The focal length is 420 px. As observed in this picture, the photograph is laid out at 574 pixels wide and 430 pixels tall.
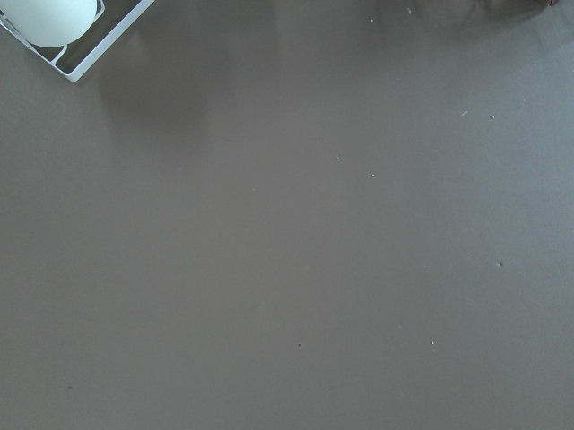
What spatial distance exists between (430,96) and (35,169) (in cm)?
42.2

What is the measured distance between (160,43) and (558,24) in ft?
1.50

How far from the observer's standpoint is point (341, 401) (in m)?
0.40

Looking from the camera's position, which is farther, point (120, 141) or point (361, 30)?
point (361, 30)

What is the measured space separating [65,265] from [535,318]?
0.47 meters

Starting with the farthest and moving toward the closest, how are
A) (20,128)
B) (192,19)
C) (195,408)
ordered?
(192,19) > (20,128) > (195,408)

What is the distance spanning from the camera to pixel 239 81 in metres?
0.45

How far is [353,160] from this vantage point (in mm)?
441

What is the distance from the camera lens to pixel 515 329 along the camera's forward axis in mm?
419

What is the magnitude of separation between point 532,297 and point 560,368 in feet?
0.24

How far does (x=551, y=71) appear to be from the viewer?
1.547 feet

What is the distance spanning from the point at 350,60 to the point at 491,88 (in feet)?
0.53

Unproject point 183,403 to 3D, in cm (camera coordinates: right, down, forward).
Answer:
(-9.8, 17.5, 39.1)

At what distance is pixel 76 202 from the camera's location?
1.374ft

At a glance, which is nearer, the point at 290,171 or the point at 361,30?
the point at 290,171

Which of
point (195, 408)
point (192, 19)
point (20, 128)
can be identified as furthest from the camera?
point (192, 19)

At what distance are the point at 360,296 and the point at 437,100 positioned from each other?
9.04 inches

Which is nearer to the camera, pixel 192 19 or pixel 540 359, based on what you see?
pixel 540 359

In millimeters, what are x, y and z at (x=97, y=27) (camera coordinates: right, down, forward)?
(-202, -202, 442)

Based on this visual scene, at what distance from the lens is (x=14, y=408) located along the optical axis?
0.38 meters

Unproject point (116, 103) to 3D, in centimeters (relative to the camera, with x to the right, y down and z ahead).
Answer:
(-18.0, -12.0, 43.9)

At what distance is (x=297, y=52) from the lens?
46.0 cm

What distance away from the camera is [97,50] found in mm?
441
